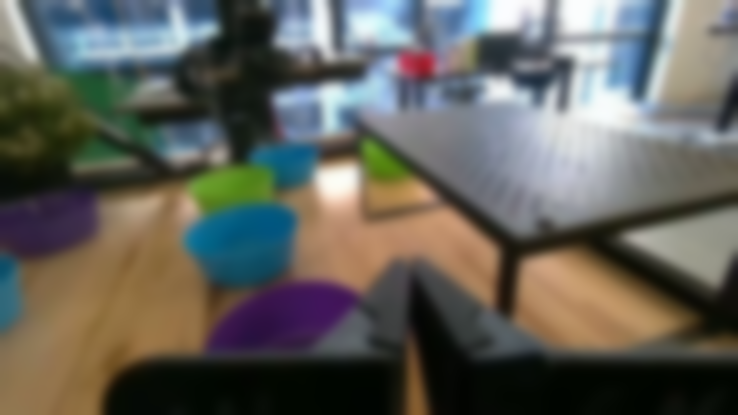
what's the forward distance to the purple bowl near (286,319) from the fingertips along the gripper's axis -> 161 mm ahead.
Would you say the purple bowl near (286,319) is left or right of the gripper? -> Pretty sure it's left.
